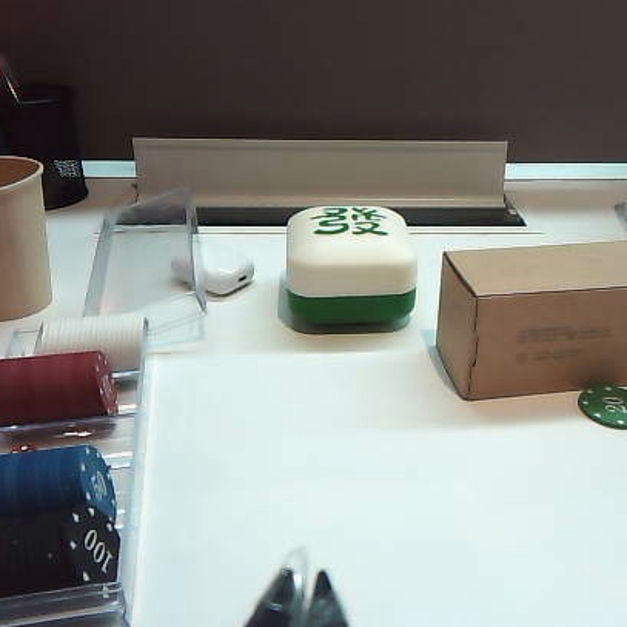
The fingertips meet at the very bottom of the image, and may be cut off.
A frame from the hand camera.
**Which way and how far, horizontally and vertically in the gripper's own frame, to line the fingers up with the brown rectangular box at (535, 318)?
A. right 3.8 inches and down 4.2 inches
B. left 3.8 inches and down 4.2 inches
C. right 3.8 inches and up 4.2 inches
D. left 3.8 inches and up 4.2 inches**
A

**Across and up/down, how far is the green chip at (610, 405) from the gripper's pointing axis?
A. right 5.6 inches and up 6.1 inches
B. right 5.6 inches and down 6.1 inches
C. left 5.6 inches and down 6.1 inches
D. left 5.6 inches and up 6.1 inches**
B

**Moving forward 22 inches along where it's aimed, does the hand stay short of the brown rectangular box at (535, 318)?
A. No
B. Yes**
A

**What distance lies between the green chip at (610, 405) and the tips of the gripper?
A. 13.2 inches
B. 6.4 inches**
A

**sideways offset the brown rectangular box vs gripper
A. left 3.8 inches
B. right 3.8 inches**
B

